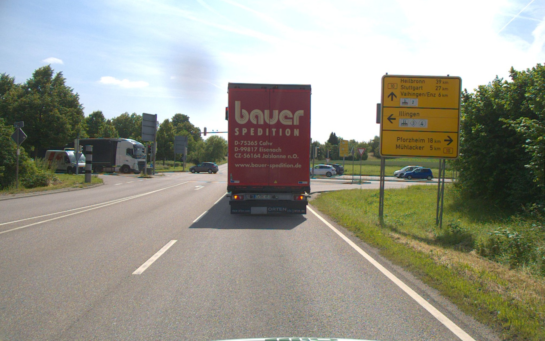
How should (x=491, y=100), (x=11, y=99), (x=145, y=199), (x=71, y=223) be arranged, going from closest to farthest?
(x=71, y=223) → (x=491, y=100) → (x=145, y=199) → (x=11, y=99)

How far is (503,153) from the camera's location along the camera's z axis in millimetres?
15594

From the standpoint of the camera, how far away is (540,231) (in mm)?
10123

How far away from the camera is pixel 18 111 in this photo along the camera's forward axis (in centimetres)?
4049

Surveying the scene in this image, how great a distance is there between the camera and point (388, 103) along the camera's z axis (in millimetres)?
14740

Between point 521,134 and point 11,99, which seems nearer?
point 521,134

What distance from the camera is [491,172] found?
15920 millimetres

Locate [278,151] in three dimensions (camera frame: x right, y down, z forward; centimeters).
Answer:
(4, -47, 1401)

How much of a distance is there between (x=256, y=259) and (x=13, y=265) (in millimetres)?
3652

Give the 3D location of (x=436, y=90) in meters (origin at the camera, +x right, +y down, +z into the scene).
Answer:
(5.10, -2.35, 14.66)

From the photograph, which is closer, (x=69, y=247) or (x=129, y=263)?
(x=129, y=263)

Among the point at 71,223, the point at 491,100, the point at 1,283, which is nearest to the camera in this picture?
the point at 1,283

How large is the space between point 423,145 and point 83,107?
39.2 m

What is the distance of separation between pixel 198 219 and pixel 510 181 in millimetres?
10512

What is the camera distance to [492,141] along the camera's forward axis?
15785mm

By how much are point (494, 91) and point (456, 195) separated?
21.7 ft

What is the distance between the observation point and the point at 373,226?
11433 millimetres

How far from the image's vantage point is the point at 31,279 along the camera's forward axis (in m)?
6.03

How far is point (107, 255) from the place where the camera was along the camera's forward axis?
780 centimetres

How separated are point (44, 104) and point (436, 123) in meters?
37.4

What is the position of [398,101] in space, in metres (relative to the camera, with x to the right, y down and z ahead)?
(3.93, -2.05, 14.77)

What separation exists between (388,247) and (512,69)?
35.2 feet

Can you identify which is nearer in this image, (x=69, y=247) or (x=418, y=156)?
(x=69, y=247)
